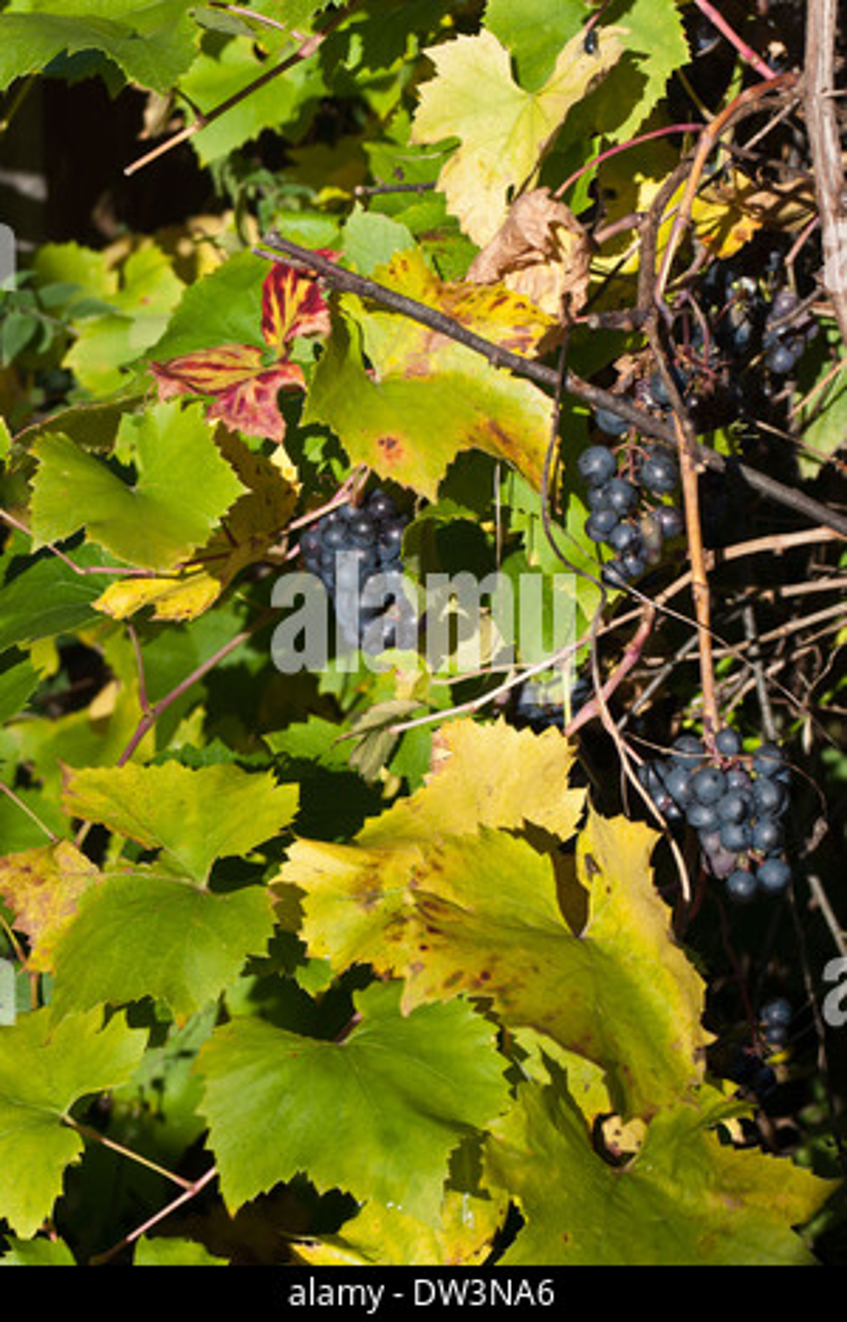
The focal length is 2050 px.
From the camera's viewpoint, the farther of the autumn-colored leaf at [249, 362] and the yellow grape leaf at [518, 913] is the autumn-colored leaf.
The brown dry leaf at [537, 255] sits 87.6 cm from the camera.
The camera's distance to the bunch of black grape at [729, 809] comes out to 84.6 cm.
